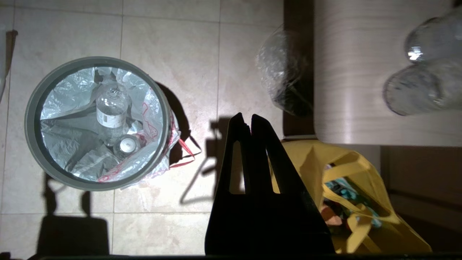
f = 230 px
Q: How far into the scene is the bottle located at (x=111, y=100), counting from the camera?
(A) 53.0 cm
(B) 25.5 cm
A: (A) 53.0 cm
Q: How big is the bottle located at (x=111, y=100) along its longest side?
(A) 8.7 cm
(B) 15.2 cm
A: (B) 15.2 cm
